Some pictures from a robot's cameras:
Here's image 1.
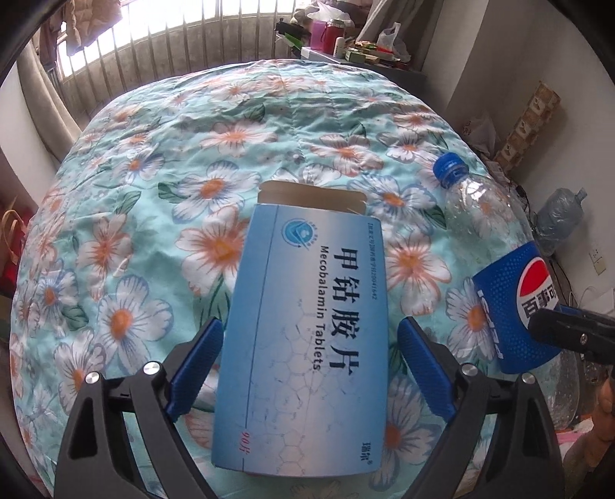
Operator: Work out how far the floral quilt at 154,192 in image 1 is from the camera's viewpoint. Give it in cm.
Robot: Depth: 15.4 cm.
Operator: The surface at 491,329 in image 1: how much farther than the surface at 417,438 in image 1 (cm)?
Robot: 3.4 cm, approximately.
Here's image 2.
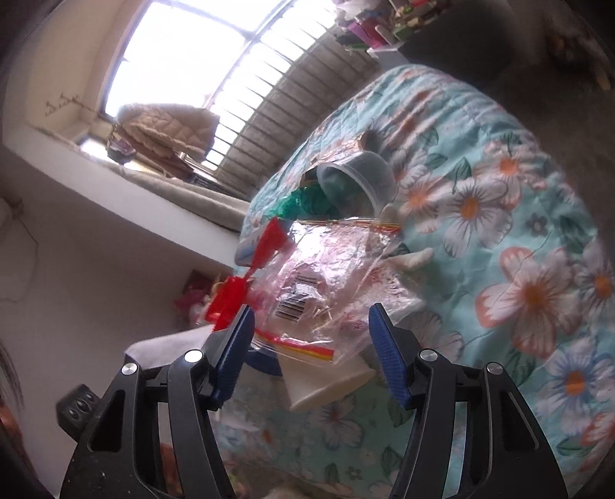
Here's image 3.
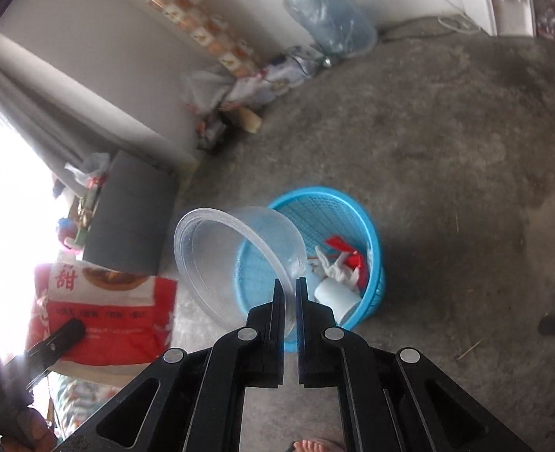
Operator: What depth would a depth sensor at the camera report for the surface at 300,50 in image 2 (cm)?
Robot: 153.9 cm, roughly.
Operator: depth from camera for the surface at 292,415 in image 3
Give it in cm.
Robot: Looks like 49.6 cm.
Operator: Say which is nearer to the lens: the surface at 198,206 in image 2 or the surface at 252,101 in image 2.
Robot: The surface at 198,206 in image 2 is nearer.
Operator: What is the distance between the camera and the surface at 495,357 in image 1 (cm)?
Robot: Its depth is about 11.8 cm.
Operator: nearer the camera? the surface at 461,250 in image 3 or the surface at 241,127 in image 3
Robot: The surface at 461,250 in image 3 is closest.
